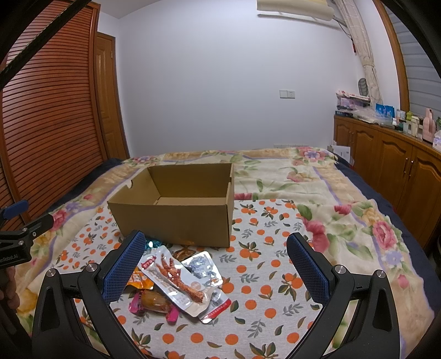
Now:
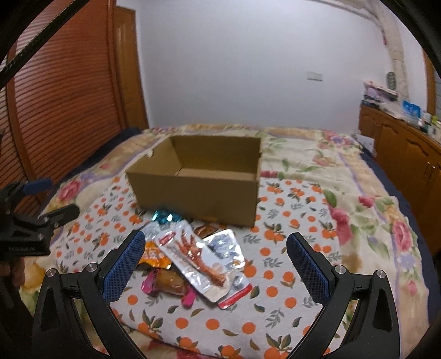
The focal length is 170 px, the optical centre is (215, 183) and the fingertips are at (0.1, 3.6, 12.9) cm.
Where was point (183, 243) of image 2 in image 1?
[163, 266]
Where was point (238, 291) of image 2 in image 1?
[218, 306]
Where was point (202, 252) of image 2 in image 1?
[181, 273]
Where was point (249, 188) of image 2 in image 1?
[221, 211]
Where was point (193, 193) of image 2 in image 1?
[170, 220]
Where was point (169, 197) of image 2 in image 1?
[149, 225]
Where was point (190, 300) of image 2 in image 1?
[174, 317]
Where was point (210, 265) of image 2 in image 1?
[189, 284]
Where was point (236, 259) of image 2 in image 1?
[213, 277]
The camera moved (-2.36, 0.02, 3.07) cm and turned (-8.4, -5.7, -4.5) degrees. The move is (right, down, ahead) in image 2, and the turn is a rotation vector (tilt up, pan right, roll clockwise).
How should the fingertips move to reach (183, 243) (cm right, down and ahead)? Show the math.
In image 1: (163, 266)
Lens distortion: too large to triangulate
Depth by eye ≈ 29.7 cm
Right of the camera ≈ -6.1 cm
Down from the camera ≈ 11.1 cm
From the fingertips = (right, down, depth) - fingertips = (-6.1, 11.1, 29.7) - (0.1, 3.6, 12.9) = (-6.2, 7.5, 16.8) cm
Would the fingertips close on that exact spot? no
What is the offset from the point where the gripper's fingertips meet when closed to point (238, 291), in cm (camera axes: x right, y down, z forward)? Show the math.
In image 1: (218, 306)
Lens distortion: too large to triangulate
Depth by eye ≈ 24.0 cm
Right of the camera ≈ 3.8 cm
Down from the camera ≈ 18.0 cm
From the fingertips = (right, down, depth) - fingertips = (3.8, 18.0, 24.0) - (0.1, 3.6, 12.9) = (3.7, 14.4, 11.1) cm
Would the fingertips close on that exact spot? no
